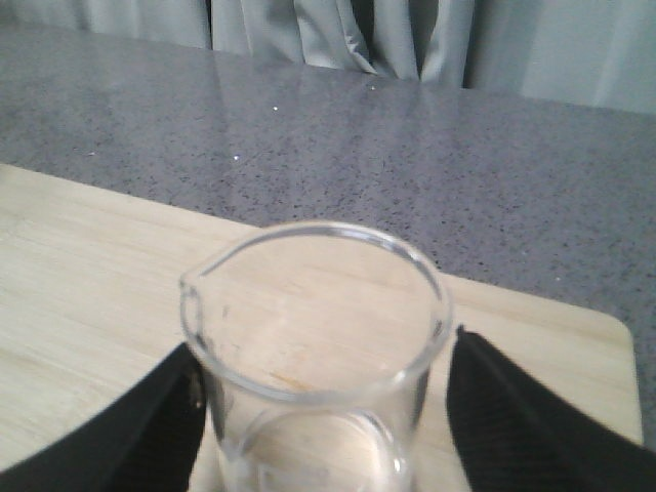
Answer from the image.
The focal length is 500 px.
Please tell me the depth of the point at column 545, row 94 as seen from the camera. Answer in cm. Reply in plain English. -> The point at column 545, row 94 sits 46.5 centimetres from the camera.
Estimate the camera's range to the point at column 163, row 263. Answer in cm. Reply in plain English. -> Measured from the camera, the point at column 163, row 263 is 19.8 centimetres away.
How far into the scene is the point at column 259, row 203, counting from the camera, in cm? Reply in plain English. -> The distance between the lens and the point at column 259, row 203 is 27.8 centimetres.
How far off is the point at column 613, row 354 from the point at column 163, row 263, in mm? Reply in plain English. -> distance from the point at column 163, row 263 to the point at column 613, row 354 is roughly 162 millimetres
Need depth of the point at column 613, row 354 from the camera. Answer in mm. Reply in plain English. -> From the viewpoint of this photo, the point at column 613, row 354 is 162 millimetres away.
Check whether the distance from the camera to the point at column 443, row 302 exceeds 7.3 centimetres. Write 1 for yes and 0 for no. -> 1
